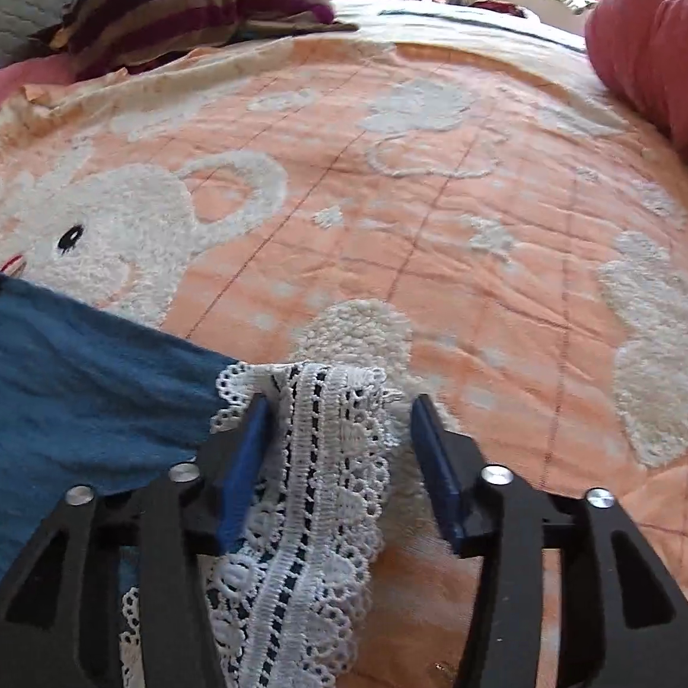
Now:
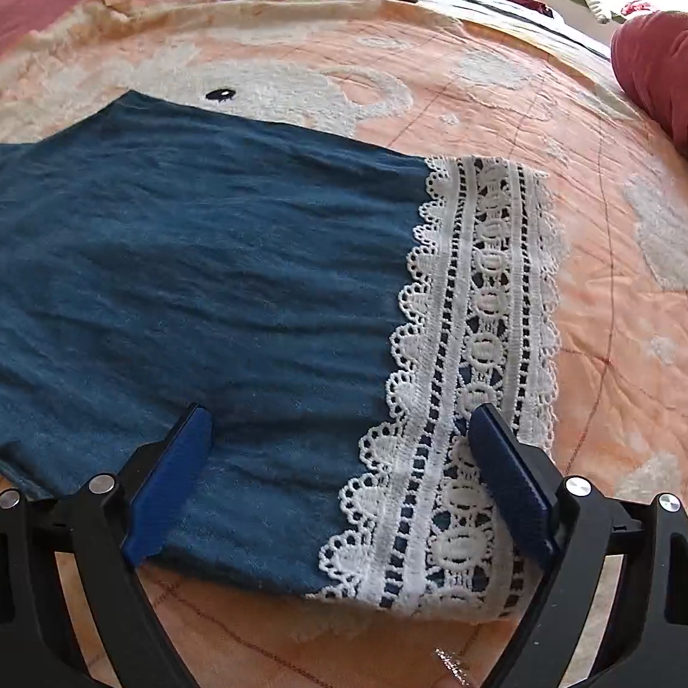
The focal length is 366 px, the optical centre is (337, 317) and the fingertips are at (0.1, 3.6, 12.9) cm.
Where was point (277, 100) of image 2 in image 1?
[115, 241]
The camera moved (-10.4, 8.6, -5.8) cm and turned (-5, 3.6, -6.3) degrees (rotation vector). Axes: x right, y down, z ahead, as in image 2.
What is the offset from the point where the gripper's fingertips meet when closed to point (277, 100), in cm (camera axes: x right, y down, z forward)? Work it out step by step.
Same point in image 1: (115, 241)
Lens distortion: too large to triangulate
Depth: about 24.8 cm
Right of the camera: about -4.7 cm
Down from the camera: about -17.0 cm
From the fingertips = (right, down, depth) - fingertips = (-4.7, -17.0, 24.8) - (0.1, 3.6, 12.9) = (-4.8, -20.6, 11.9) cm
Would closing now pinch that exact spot? no
